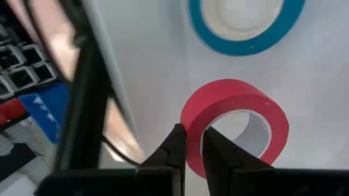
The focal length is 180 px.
Calculate the distance from the blue tape @ column 240, row 24 to pixel column 284, row 107.
78 mm
what is distance of pixel column 230, row 88 to the camera
100 mm
which is deeper the blue tape @ column 240, row 24 or pixel column 67, row 29
Pixel column 67, row 29
